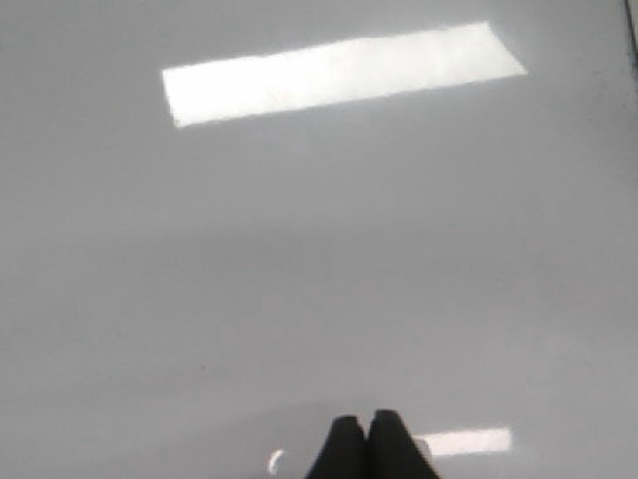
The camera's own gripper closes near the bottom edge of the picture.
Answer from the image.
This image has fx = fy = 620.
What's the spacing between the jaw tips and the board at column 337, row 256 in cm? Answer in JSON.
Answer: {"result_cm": 5.2}
